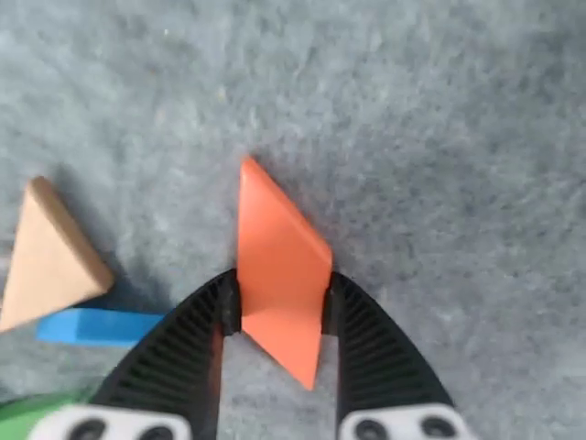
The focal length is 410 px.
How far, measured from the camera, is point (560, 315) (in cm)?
12.6

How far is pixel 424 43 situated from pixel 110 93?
76mm

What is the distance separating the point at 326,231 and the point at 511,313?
0.207ft

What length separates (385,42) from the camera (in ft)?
0.319

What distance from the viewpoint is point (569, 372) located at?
13.6 centimetres

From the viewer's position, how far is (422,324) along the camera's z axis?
0.418 ft

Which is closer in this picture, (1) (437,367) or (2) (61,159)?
(2) (61,159)

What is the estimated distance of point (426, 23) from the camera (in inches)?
3.76

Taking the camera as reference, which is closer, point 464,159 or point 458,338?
point 464,159

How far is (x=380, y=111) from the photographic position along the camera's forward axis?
0.103 metres

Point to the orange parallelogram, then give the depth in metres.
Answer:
[279, 275], 0.113 metres

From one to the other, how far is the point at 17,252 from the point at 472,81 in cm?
12.4

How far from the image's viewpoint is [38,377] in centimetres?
13.7

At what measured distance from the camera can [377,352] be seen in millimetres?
92

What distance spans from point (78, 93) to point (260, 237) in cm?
5.6

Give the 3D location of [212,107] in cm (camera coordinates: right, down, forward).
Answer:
(-2.2, -2.8, 10.2)

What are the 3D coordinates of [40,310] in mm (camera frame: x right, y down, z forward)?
(-73, 25, 116)
